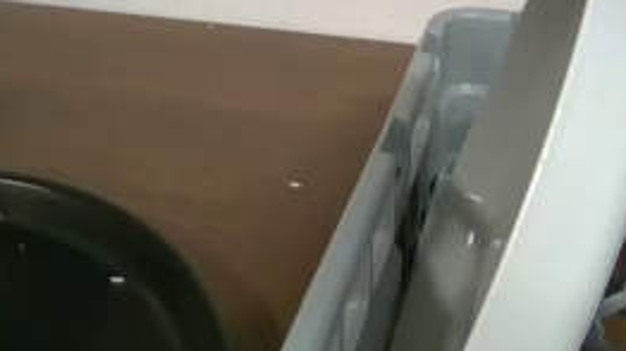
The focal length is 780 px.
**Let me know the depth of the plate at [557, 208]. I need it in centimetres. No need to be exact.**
14 cm.

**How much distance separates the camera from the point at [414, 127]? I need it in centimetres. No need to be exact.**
33 cm.

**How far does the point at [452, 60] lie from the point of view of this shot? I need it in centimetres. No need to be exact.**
41 cm.

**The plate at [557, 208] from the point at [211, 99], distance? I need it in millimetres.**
432 mm.

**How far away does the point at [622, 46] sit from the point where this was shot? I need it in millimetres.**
151 mm.

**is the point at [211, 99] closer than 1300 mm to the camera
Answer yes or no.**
Yes.

